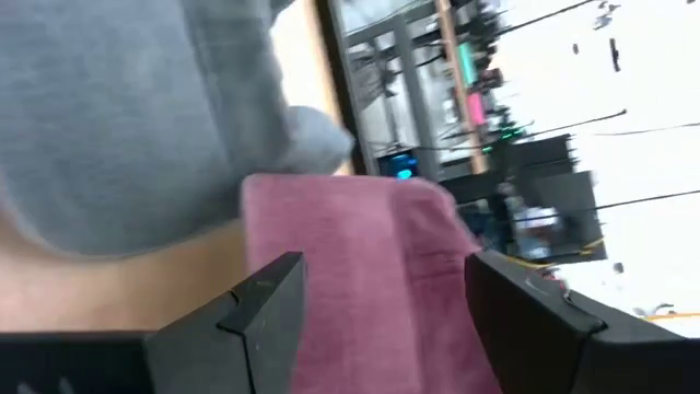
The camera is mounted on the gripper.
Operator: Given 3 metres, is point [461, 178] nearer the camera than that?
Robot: Yep.
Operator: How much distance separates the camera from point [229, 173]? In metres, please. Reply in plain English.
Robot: The estimated depth of point [229, 173] from the camera is 0.165 metres.
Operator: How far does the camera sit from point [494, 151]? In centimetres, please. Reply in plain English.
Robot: From the viewpoint of this photo, point [494, 151] is 231.6 centimetres away.
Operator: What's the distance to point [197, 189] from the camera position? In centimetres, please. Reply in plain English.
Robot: From the viewpoint of this photo, point [197, 189] is 15.7 centimetres away.
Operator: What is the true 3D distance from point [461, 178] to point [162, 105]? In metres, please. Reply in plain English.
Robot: distance from point [461, 178] to point [162, 105] is roughly 2.329 metres
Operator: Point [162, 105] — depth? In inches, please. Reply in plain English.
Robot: Point [162, 105] is at a depth of 4.9 inches.
